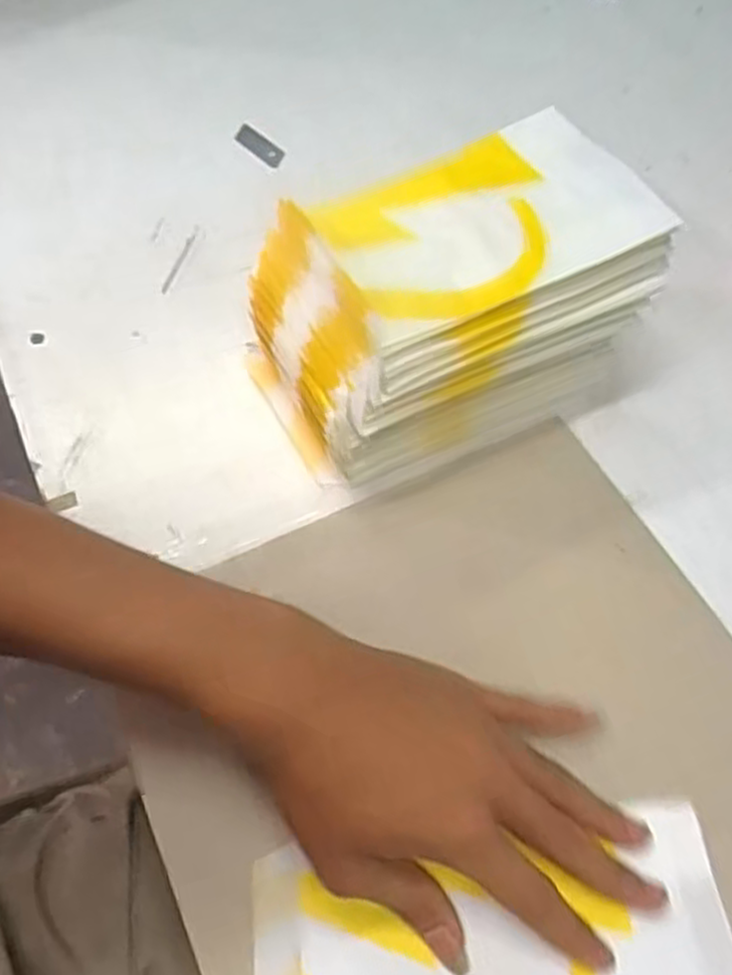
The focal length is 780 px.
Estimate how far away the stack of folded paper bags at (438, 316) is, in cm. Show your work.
Opposite edges: (256, 376), (679, 219)
True size ~ 23.9 cm
Size in pixels = sqrt((679 - 256)**2 + (376 - 219)**2) = 451 px
Distance = focal length * true size / size in pixels = 780 * 23.9 / 451 = 41.3 cm
